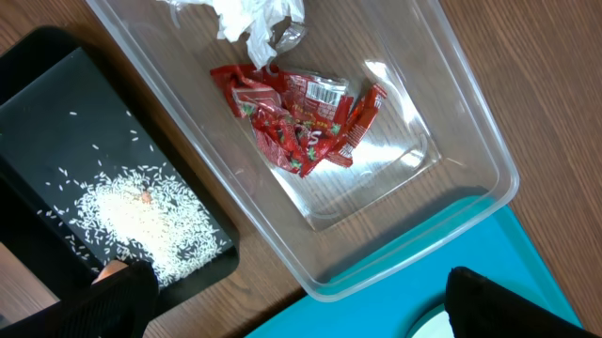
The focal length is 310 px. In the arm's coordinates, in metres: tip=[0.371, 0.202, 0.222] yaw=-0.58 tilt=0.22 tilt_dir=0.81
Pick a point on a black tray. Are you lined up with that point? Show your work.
Black tray: at (56, 123)
Where the gripper would land: (291, 154)
Error right in the picture ≈ -0.234 m
Error up in the picture ≈ 0.026 m
Picture right, in the arm's axes = (cos(yaw), sin(yaw)) = (cos(-0.58), sin(-0.58)) = (0.836, -0.548)
Picture up, in the arm's axes = (-sin(yaw), cos(yaw)) = (0.548, 0.836)
Move = error right * picture right + error up * picture up = -0.234 * (0.836, -0.548) + 0.026 * (0.548, 0.836) = (-0.181, 0.150) m
Target = tip + move = (0.371, 0.202) + (-0.181, 0.150) = (0.190, 0.352) m
Length of the move = sqrt((-0.181)^2 + 0.150^2) = 0.235 m
Lined up (within 0.02 m)? 0.235 >= 0.02, so no
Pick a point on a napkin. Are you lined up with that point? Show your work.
Napkin: at (255, 20)
Where the gripper would land: (291, 154)
Error right in the picture ≈ -0.029 m
Error up in the picture ≈ 0.112 m
Picture right, in the arm's axes = (cos(yaw), sin(yaw)) = (cos(-0.58), sin(-0.58)) = (0.836, -0.548)
Picture up, in the arm's axes = (-sin(yaw), cos(yaw)) = (0.548, 0.836)
Move = error right * picture right + error up * picture up = -0.029 * (0.836, -0.548) + 0.112 * (0.548, 0.836) = (0.037, 0.110) m
Target = tip + move = (0.371, 0.202) + (0.037, 0.110) = (0.408, 0.312) m
Length of the move = sqrt(0.037^2 + 0.110^2) = 0.116 m
Lined up (within 0.02 m)? 0.116 >= 0.02, so no
